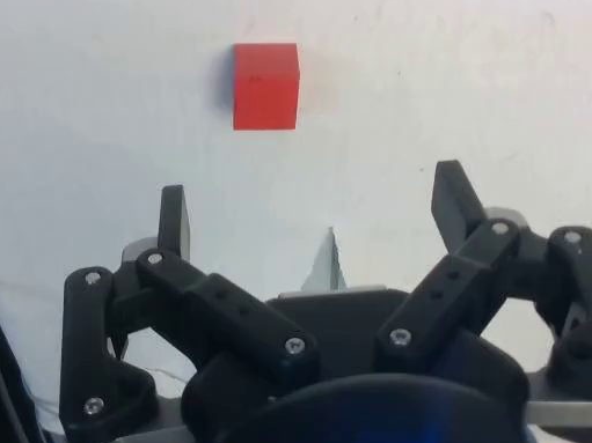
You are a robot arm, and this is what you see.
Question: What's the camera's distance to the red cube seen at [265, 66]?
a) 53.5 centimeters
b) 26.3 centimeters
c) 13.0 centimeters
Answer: a)

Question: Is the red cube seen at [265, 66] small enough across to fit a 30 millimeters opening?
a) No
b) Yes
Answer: a)

